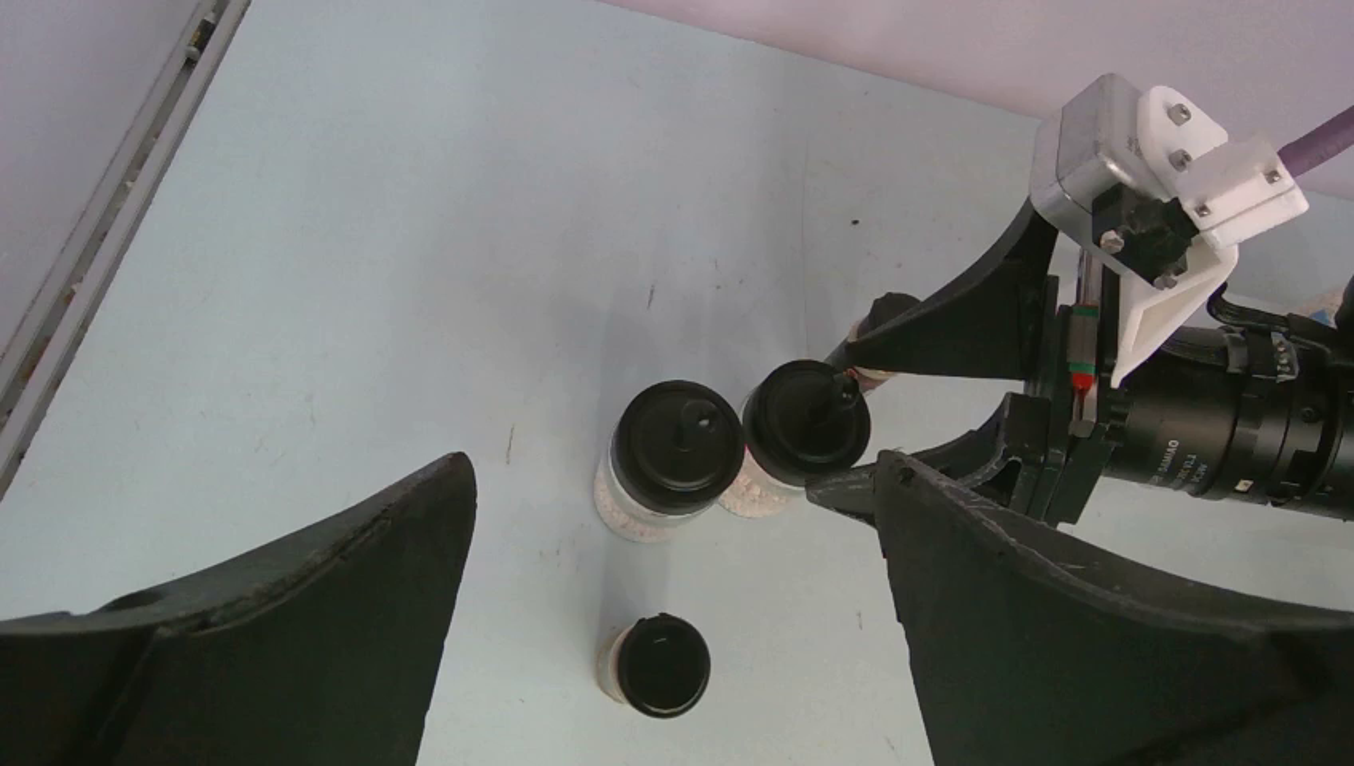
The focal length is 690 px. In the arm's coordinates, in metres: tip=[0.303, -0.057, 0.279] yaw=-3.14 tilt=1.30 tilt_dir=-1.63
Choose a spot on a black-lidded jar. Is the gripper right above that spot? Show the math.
Black-lidded jar: pixel (669, 463)
Going straight down, the gripper lands at: (574, 604)
Offset right in the image ≈ 0.032 m
Offset up in the image ≈ 0.051 m
Image right, in the arm's axes = (cos(yaw), sin(yaw)) = (cos(-3.14), sin(-3.14)) = (-1.000, -0.002)
Image up, in the arm's axes = (-sin(yaw), cos(yaw)) = (0.002, -1.000)
Move = offset right × image right + offset up × image up = 0.032 × (-1.000, -0.002) + 0.051 × (0.002, -1.000) = (-0.032, -0.051) m
Target = tip + move = (0.303, -0.057) + (-0.032, -0.051) = (0.271, -0.108) m
Length of the move = √((-0.032)² + (-0.051)²) = 0.060 m
Lined up (within 0.02 m)? 0.060 ≥ 0.02, so no
